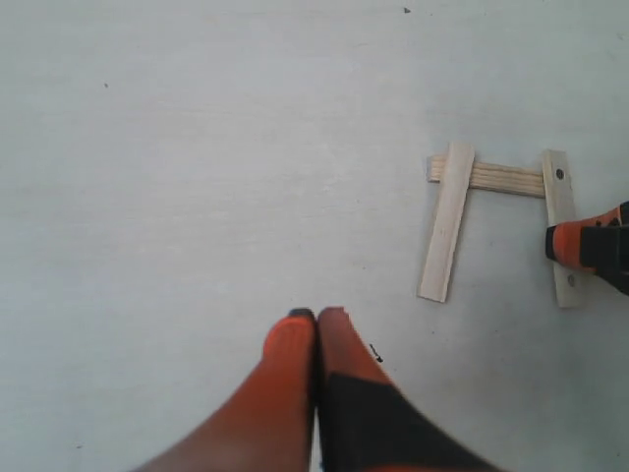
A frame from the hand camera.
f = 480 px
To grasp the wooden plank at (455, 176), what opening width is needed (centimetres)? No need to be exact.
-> 2 centimetres
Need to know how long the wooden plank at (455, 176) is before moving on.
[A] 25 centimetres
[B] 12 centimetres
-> [B]
